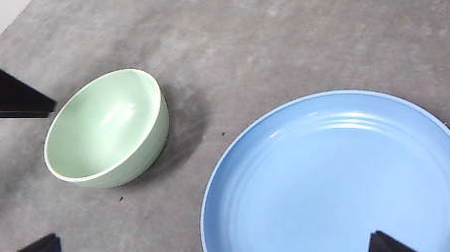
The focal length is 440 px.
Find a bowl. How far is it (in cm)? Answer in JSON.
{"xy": [106, 127], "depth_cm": 51.1}
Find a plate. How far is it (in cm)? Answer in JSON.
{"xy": [341, 213], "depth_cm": 34.1}
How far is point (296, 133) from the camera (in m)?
0.392
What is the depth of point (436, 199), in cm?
31.6
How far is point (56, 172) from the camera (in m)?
0.440
